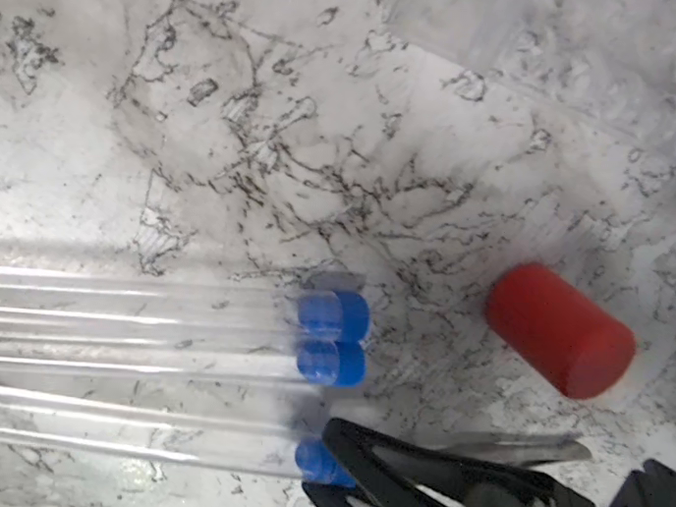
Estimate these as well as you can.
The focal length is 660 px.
Q: Straight-line distance, the surface at (149,95) to the surface at (437,297)?
[A] 55 cm
[B] 27 cm
[C] 14 cm
[D] 7 cm
A: C
Q: Say the depth of the surface at (147,391).
[A] 40 cm
[B] 22 cm
A: B
Q: Guess how far the surface at (149,95) is from the lens.
[A] 17 cm
[B] 25 cm
[C] 36 cm
A: A
Q: Relative to the camera, is the surface at (437,297) nearer than the surface at (407,129)?
[A] Yes
[B] No
A: B
Q: For this image, determine the depth of the surface at (326,201).
[A] 11 cm
[B] 22 cm
[C] 90 cm
[D] 44 cm
A: B
Q: Report the point-to-point distance between the surface at (168,362) and the surface at (326,201).
[A] 15 cm
[B] 10 cm
[C] 7 cm
A: C
Q: Please report the distance between the lens and the surface at (28,416).
[A] 20 cm
[B] 174 cm
[C] 41 cm
[D] 85 cm
A: A
